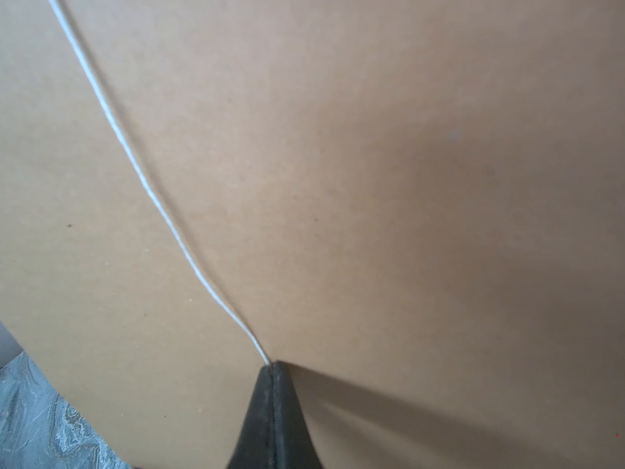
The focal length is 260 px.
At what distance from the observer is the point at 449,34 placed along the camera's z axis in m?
0.048

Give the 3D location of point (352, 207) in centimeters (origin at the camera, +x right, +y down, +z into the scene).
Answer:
(0.9, -0.6, 6.3)

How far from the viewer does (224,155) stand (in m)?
0.061

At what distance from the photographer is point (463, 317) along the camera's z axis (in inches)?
2.91

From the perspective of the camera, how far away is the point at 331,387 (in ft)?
0.308

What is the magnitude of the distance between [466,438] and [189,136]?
123mm

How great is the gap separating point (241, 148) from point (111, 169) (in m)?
0.042

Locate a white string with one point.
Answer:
[159, 203]

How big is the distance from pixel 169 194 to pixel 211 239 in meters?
0.017

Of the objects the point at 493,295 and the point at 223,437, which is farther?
the point at 223,437

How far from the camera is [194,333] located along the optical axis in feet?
0.311

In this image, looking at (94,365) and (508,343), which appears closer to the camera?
(508,343)

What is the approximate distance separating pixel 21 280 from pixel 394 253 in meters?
0.148

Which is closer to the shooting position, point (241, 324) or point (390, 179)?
point (390, 179)

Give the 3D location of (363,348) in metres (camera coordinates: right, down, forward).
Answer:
(0.015, 0.033, 0.084)

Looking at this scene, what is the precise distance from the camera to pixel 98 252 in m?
0.083

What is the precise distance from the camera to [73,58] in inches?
2.16

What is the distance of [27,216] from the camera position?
0.080 m
